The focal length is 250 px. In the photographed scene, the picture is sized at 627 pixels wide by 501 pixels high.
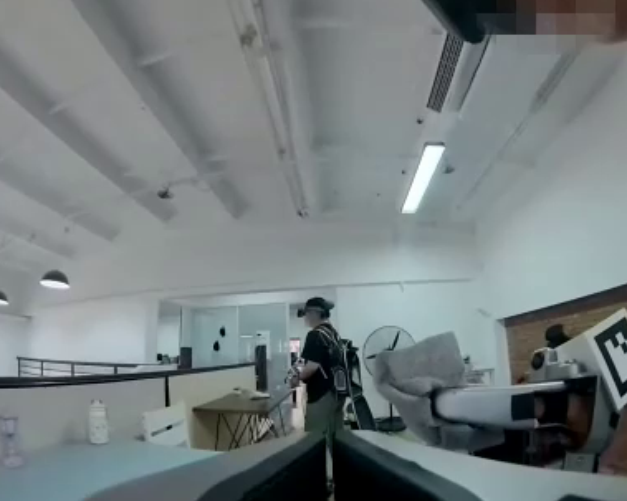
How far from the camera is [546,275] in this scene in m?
2.430

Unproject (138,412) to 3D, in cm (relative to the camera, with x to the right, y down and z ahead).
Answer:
(-97.0, 81.8, 99.8)

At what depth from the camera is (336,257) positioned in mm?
4037

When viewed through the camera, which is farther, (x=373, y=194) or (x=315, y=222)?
(x=315, y=222)

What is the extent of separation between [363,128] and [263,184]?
169.0cm

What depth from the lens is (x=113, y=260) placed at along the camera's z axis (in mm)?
4392

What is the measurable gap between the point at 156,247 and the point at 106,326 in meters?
1.860

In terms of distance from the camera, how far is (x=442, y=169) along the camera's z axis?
2795 millimetres

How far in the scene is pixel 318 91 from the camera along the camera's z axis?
7.881ft

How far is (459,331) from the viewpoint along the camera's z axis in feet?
11.209

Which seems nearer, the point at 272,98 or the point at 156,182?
the point at 272,98

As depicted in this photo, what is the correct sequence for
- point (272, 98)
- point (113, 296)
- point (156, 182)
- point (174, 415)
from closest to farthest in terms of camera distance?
point (174, 415)
point (272, 98)
point (156, 182)
point (113, 296)

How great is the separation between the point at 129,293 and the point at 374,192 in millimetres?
4728

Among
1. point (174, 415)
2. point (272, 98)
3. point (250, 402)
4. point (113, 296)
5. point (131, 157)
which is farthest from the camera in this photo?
point (113, 296)

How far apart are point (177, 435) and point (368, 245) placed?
11.863ft

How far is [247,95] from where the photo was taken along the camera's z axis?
8.019 feet

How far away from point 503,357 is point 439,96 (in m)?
3.747

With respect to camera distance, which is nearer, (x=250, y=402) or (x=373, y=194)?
(x=250, y=402)

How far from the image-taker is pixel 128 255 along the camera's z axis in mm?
4411

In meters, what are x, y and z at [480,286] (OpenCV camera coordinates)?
(2.764, 0.498, 3.625)

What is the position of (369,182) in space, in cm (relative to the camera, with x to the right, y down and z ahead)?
(80.5, -100.4, 363.6)

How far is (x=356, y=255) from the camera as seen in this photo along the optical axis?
401.4 centimetres

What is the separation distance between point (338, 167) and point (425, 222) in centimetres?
183.3
